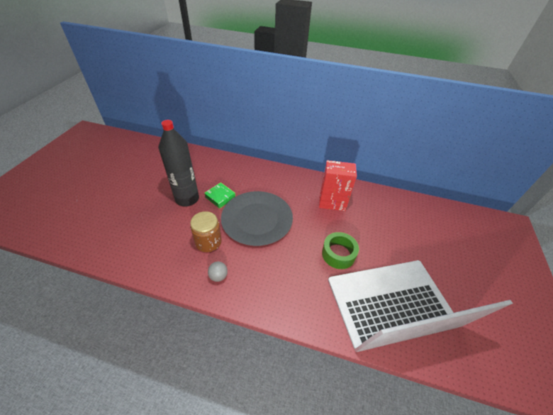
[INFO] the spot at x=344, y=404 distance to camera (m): 1.335
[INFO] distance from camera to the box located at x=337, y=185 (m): 0.968
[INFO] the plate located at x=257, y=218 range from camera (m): 1.008
